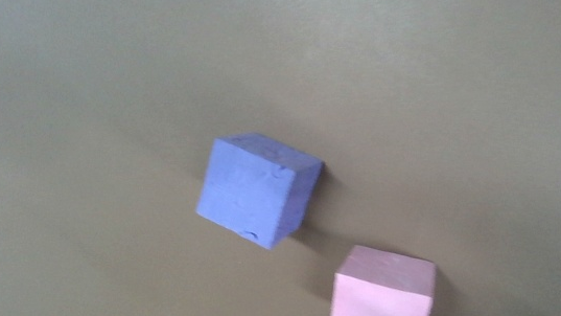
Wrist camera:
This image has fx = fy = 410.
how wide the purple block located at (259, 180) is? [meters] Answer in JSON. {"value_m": 0.078}
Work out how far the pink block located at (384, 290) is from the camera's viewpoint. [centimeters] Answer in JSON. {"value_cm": 26.3}
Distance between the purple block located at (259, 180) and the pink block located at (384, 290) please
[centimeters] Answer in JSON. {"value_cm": 11.0}
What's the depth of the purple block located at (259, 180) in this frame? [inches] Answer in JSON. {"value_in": 10.7}
